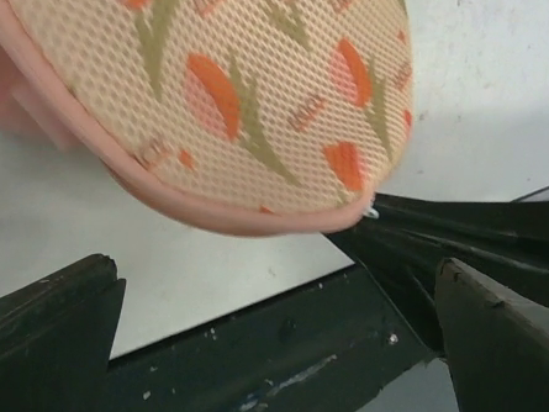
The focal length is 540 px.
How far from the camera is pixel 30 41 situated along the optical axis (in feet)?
0.425

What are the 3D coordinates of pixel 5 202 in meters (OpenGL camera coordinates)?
(-0.096, 0.001, -0.194)

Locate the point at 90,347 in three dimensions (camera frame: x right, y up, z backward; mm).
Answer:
(-44, -34, -129)

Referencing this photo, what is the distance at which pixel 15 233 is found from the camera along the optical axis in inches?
7.85

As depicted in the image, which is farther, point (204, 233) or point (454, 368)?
point (204, 233)

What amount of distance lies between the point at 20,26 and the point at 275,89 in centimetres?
8.2

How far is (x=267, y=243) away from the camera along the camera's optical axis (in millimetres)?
297

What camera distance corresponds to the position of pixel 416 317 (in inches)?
8.69

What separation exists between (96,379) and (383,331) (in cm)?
31.6

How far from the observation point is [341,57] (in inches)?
8.19

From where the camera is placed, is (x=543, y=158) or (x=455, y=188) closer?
(x=455, y=188)

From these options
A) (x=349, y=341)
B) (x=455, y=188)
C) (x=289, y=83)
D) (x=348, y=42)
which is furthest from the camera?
(x=455, y=188)

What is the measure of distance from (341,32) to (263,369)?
0.208 m

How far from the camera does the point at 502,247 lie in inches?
7.59

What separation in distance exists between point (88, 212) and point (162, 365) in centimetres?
9.5

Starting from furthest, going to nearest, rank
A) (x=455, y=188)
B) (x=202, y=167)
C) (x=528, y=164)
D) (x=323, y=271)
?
(x=528, y=164), (x=455, y=188), (x=323, y=271), (x=202, y=167)

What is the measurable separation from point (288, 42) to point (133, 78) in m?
0.067

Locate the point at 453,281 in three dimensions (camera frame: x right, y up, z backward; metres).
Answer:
(0.045, -0.019, -0.131)

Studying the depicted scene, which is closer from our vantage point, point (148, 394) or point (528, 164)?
point (148, 394)

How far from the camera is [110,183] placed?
220mm

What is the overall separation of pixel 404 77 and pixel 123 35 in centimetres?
13.7

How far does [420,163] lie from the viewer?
386 mm

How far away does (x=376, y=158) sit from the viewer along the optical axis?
210mm
